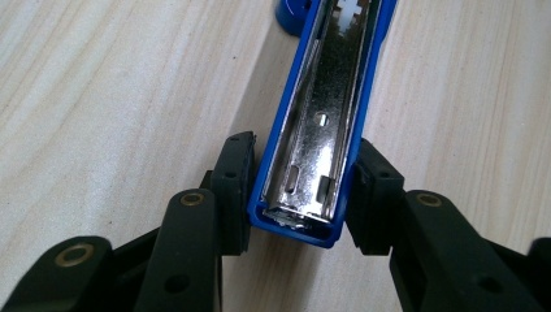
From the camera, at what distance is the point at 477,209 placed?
12.5cm

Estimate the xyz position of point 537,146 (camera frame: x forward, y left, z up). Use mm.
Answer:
(135, -126, 5)

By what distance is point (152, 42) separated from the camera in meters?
0.12

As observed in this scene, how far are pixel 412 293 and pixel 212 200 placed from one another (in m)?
0.05

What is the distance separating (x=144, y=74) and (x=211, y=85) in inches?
1.05

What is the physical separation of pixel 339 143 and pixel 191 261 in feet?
0.17

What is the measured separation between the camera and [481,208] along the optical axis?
125 mm

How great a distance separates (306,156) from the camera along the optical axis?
0.08m

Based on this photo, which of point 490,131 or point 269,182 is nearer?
point 269,182

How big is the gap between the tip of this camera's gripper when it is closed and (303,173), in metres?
0.03

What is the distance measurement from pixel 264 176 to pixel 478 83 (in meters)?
0.12

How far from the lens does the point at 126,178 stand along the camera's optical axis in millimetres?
106

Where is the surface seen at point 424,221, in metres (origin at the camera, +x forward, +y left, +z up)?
(0.062, -0.033, -0.015)

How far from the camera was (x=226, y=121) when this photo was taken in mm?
115

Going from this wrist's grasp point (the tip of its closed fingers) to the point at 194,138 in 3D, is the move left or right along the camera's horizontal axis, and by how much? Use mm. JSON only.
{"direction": "left", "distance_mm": 42}

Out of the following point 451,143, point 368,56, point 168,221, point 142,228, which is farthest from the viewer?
point 451,143

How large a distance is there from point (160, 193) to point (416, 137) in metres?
0.11

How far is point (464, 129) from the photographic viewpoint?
0.13m

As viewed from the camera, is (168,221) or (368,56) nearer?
(168,221)

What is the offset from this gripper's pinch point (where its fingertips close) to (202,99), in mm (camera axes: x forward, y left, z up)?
(3, 40, 25)

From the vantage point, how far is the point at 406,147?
0.12 meters

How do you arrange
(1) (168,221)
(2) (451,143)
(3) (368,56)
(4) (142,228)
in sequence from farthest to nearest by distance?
(2) (451,143) → (4) (142,228) → (3) (368,56) → (1) (168,221)

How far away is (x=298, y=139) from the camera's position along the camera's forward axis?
3.22 inches

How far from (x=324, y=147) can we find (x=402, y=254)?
35 mm

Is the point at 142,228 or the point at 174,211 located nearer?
the point at 174,211

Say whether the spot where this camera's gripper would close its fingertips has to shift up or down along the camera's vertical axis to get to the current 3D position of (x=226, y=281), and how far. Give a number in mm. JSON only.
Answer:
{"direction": "down", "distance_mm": 45}

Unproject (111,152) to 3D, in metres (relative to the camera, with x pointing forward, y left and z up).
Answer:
(0.107, 0.063, 0.001)
